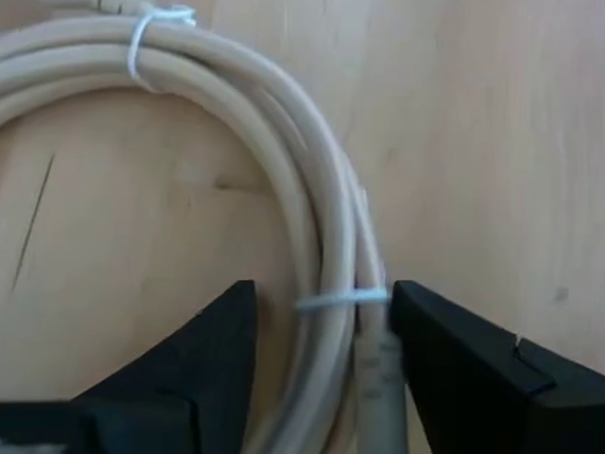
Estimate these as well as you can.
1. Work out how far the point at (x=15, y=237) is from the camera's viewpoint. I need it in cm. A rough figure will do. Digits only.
11
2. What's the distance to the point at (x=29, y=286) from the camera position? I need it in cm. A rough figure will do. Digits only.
10
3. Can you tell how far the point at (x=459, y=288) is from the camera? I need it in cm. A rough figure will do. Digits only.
10
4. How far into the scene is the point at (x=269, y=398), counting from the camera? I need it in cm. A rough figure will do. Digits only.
10
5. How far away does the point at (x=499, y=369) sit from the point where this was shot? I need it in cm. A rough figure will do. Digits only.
7
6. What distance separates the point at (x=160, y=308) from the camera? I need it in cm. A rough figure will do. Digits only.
10
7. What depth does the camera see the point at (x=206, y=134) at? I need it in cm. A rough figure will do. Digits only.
11
